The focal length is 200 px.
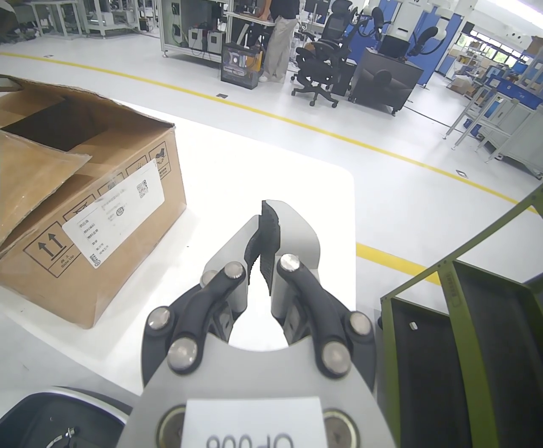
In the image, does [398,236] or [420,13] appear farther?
[420,13]

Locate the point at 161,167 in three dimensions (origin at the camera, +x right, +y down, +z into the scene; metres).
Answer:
(-0.138, -0.067, 0.275)

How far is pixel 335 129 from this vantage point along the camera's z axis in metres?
2.294

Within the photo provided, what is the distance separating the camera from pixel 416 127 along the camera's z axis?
2833 millimetres

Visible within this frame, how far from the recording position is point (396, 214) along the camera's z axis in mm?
1503

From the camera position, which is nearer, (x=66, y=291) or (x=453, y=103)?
(x=66, y=291)

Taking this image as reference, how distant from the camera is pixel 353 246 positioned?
39.5cm

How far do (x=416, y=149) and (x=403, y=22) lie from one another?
63.30 inches

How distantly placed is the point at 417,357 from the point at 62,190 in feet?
3.573

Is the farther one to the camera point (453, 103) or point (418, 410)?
point (453, 103)

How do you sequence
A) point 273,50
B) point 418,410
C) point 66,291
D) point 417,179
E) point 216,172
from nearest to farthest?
point 66,291, point 216,172, point 418,410, point 417,179, point 273,50

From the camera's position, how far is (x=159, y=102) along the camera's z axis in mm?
2040

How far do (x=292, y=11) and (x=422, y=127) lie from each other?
2.420m

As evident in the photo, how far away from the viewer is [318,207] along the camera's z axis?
1.495 feet

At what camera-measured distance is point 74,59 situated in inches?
100.81

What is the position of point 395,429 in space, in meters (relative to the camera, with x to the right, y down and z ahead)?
(0.408, 0.650, 0.549)

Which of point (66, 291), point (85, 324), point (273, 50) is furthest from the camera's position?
point (273, 50)

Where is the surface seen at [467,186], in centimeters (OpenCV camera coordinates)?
(219.2, -33.2, 200.3)

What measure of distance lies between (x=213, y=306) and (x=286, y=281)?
2.9cm

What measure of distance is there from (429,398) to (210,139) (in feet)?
3.647

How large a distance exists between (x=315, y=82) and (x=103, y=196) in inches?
132.44

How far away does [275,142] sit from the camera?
1.890m

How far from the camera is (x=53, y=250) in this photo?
0.173 m
